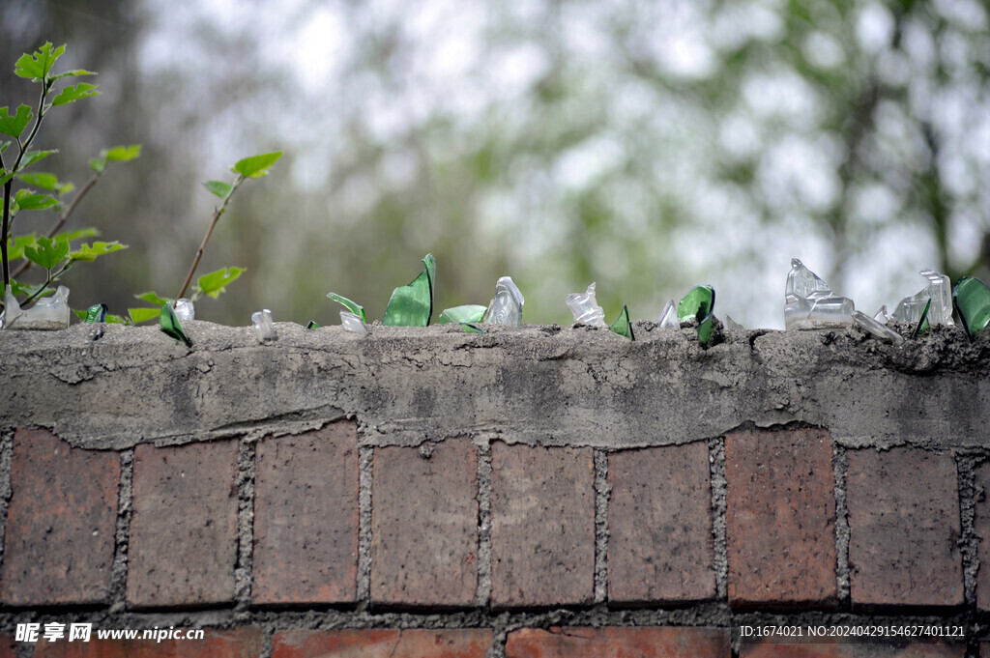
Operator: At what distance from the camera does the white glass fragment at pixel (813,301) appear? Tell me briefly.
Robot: Maybe 48.6 inches.
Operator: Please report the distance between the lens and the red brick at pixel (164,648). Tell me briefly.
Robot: Around 44.8 inches.
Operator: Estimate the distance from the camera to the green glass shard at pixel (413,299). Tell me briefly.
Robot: Looks like 50.0 inches.
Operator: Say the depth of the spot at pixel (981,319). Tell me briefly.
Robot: Looks like 47.4 inches.
